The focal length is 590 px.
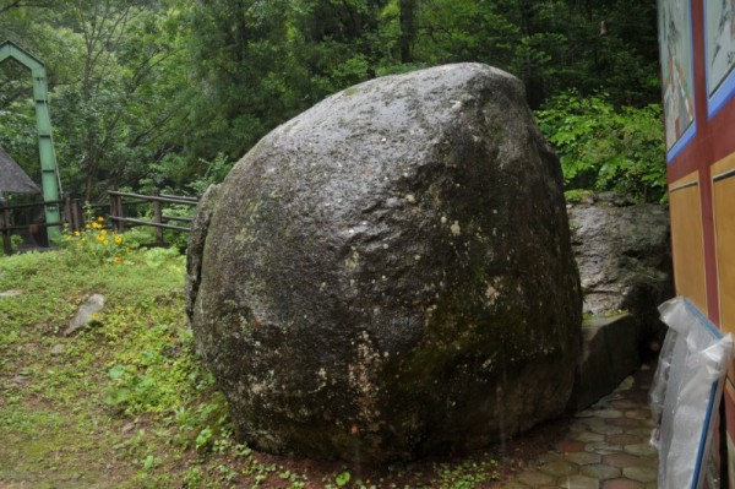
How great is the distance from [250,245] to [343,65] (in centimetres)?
832

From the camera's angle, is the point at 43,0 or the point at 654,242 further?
the point at 43,0

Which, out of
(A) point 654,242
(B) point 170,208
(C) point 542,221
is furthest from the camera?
(B) point 170,208

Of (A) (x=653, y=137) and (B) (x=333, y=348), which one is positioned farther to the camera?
(A) (x=653, y=137)

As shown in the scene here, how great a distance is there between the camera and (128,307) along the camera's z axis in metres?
7.04

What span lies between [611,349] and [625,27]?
6889 millimetres

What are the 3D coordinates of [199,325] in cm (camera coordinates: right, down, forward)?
(-123, 59, 427)

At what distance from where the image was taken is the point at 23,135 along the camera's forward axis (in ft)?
49.6

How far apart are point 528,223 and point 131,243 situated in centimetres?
819

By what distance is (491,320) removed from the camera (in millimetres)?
3568

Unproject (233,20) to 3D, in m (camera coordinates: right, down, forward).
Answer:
(-2.65, -4.42, 11.55)

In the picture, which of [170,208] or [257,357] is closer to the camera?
[257,357]

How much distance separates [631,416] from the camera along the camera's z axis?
4.61 m

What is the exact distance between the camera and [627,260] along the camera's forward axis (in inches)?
253

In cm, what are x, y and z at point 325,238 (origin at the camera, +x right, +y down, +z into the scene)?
(-25, -4, 342)

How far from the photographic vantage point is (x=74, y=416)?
16.6 ft

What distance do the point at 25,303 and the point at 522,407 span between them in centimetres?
620

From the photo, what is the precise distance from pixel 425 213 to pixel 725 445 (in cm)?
188

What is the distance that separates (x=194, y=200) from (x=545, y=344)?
26.3ft

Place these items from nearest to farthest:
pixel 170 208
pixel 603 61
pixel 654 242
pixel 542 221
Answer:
1. pixel 542 221
2. pixel 654 242
3. pixel 603 61
4. pixel 170 208

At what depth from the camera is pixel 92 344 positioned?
645 centimetres

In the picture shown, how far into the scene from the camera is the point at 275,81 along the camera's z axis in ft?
37.3

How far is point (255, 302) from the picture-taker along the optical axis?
361 centimetres
